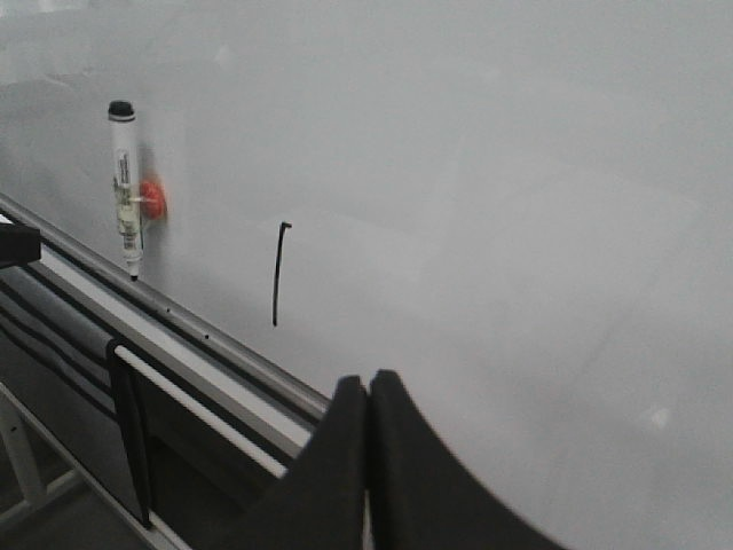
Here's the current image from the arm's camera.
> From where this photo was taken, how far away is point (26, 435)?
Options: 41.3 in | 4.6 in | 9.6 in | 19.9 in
41.3 in
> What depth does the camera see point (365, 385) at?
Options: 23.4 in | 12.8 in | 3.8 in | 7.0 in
12.8 in
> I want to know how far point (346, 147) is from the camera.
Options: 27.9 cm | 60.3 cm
27.9 cm
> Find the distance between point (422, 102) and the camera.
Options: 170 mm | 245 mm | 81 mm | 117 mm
245 mm
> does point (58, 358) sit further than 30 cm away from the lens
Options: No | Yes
Yes
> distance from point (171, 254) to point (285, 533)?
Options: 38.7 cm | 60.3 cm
38.7 cm
